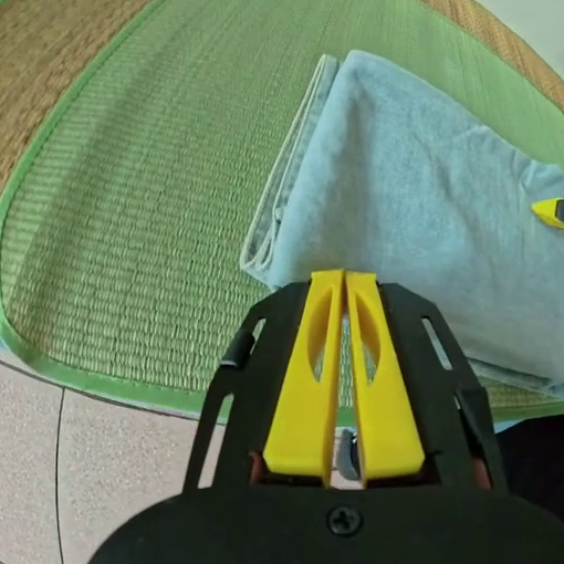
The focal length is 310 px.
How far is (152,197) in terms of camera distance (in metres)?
0.164

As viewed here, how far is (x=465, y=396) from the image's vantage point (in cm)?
6.7

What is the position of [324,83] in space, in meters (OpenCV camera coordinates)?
(0.026, -0.148, 0.205)

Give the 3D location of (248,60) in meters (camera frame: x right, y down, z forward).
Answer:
(-0.033, -0.171, 0.210)

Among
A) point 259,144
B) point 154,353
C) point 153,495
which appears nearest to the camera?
point 154,353

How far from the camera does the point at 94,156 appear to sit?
0.525 feet

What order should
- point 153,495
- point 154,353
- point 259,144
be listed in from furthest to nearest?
1. point 153,495
2. point 259,144
3. point 154,353

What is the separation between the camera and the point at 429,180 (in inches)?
7.70

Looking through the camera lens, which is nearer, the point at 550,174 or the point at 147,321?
the point at 147,321

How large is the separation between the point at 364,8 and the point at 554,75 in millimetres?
558

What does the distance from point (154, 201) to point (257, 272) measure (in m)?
0.070

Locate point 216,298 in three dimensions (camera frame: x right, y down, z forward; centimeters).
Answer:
(-3.4, 0.8, 16.0)

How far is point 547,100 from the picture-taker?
1.231 feet

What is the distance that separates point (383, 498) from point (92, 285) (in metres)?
0.154

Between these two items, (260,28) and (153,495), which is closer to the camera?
(260,28)

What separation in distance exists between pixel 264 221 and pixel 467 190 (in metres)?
0.161

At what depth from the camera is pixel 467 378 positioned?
0.071 meters

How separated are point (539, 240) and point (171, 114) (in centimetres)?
32.2

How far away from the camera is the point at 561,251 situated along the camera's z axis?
233 mm

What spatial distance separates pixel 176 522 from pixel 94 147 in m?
0.190

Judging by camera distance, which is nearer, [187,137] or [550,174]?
[187,137]

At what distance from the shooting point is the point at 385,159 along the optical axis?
0.192m

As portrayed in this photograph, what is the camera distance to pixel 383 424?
6.6 centimetres
